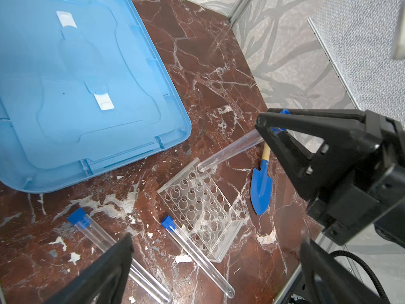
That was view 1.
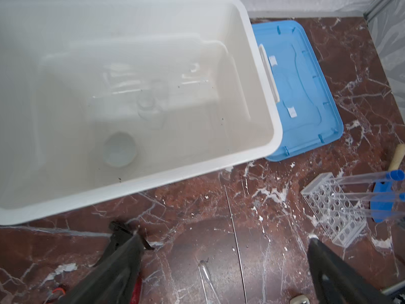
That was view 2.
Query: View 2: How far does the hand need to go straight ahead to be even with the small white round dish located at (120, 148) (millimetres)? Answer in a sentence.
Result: I'd say 232 millimeters.
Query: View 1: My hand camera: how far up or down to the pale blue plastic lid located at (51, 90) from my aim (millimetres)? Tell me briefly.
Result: Should be 52 millimeters up.
